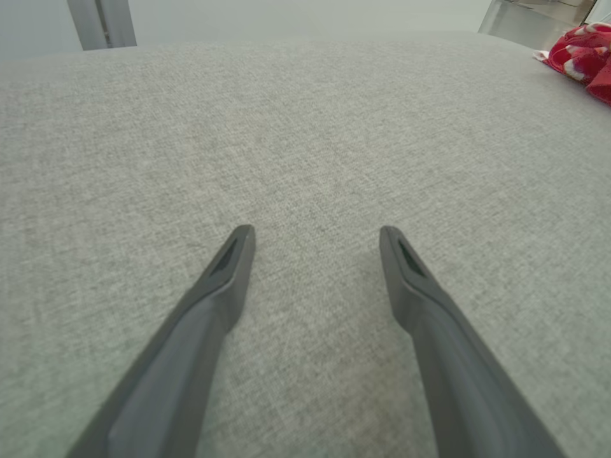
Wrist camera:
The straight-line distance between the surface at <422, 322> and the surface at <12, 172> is 14.9 centimetres.
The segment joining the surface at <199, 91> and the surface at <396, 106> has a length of 11.3 centimetres.
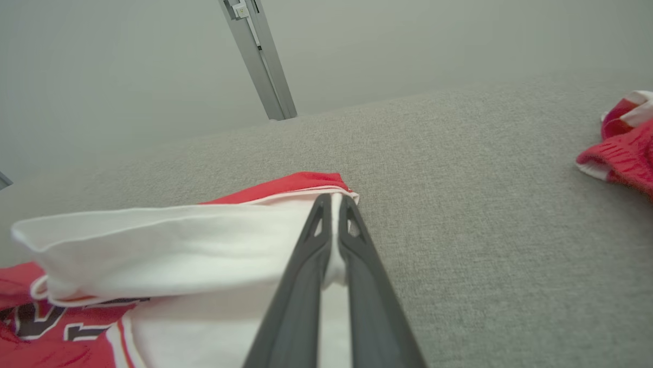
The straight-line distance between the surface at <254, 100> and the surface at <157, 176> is 37.4 centimetres.
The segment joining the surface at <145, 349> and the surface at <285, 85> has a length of 57.1 centimetres.
